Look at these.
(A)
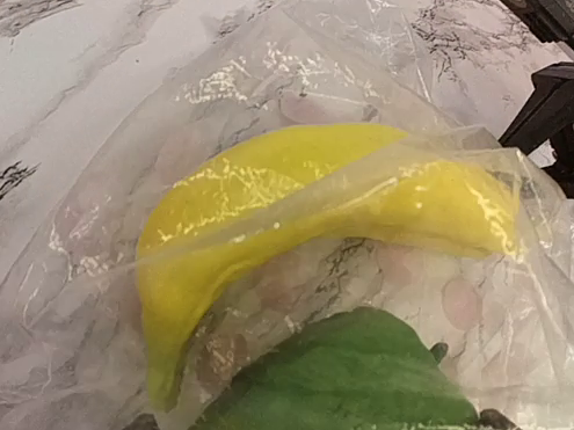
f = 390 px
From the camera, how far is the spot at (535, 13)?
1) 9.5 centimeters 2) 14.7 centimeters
2
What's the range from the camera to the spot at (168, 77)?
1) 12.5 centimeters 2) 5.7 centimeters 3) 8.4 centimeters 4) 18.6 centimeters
4
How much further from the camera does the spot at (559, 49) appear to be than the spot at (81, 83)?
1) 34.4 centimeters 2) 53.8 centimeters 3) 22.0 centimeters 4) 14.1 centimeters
3
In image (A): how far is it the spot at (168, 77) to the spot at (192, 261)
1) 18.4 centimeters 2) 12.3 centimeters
2
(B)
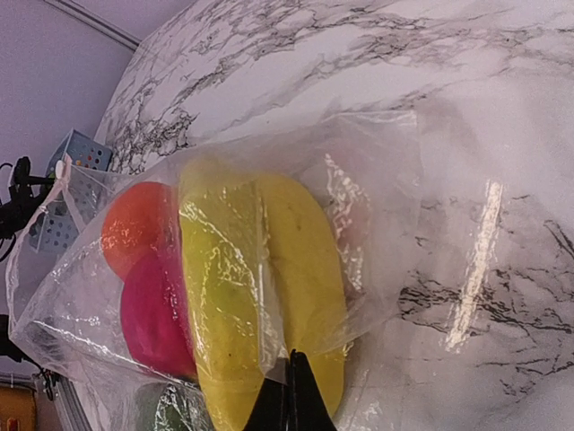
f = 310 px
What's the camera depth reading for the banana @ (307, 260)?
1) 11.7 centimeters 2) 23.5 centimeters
1
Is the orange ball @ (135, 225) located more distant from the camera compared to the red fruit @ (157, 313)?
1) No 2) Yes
2
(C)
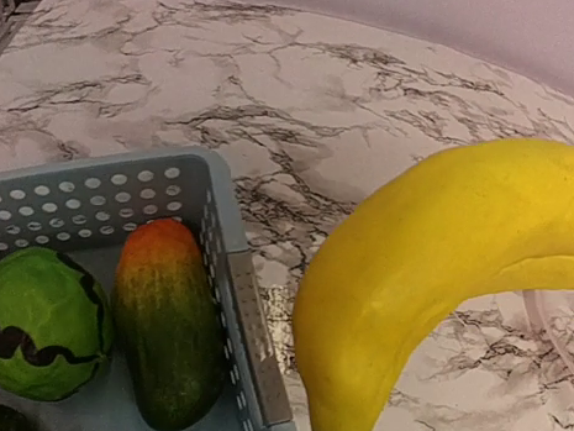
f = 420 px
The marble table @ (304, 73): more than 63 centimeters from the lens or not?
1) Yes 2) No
2
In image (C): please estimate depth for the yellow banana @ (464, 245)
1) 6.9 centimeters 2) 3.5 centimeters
1
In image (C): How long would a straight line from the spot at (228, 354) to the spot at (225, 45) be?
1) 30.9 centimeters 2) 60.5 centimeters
1
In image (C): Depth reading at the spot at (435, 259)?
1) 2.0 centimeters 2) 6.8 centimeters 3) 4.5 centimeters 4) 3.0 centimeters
2
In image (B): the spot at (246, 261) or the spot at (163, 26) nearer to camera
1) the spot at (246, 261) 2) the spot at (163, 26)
1
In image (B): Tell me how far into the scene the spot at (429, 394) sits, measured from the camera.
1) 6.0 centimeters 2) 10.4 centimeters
2
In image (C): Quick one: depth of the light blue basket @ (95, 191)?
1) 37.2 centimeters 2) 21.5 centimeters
2
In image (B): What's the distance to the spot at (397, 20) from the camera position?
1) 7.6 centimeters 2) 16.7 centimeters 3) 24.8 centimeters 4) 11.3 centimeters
2
